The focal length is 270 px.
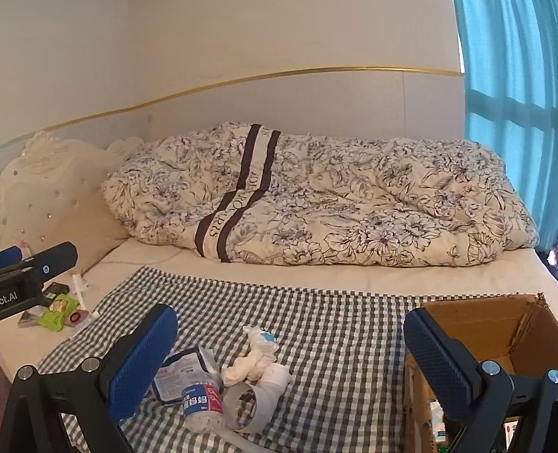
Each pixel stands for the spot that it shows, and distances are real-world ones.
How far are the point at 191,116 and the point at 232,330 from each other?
4.666 feet

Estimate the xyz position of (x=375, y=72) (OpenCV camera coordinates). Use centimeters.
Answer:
(47.0, -77.1, 114.6)

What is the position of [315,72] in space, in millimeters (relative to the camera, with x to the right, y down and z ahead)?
(183, -796, 1243)

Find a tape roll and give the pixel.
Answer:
(247,409)

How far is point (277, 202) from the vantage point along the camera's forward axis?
0.976m

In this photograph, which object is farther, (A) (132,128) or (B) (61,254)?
(A) (132,128)

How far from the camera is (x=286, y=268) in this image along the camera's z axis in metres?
0.745

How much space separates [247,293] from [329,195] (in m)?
0.466

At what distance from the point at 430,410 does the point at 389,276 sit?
1.534ft

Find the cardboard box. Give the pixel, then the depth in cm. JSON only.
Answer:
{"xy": [509, 329], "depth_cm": 30.5}

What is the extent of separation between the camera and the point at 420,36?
0.983 meters

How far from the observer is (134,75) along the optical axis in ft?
5.167

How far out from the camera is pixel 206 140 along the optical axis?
3.709ft

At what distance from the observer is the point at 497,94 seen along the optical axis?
99.3 cm

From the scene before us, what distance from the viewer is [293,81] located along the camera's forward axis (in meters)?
1.293

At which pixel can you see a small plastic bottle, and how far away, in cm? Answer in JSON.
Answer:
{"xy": [202, 407], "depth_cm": 31.4}

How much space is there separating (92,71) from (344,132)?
1.642m

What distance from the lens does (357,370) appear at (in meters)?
0.413

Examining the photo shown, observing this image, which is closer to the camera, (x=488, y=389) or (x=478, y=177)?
(x=488, y=389)

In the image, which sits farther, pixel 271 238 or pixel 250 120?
pixel 250 120
